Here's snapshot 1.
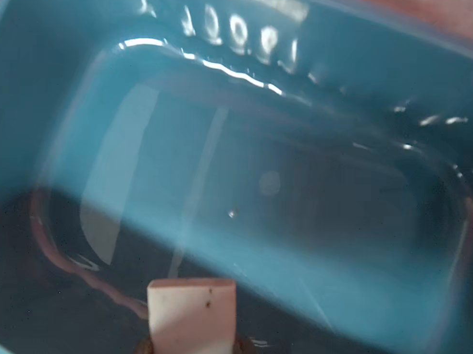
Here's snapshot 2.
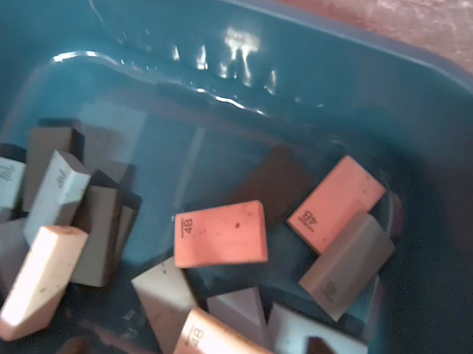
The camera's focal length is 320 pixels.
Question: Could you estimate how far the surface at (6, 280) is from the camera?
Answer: 5.6 in

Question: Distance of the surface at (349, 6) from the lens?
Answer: 7.9 in

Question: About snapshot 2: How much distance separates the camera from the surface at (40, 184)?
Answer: 6.4 in

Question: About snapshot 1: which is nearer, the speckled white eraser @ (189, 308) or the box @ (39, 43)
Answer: the speckled white eraser

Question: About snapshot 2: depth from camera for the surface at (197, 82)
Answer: 7.1 in

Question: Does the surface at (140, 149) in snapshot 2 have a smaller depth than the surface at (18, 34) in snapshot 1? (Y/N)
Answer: N

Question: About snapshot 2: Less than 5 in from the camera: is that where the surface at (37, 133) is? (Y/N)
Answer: N

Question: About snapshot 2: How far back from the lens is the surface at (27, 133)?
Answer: 6.9 in

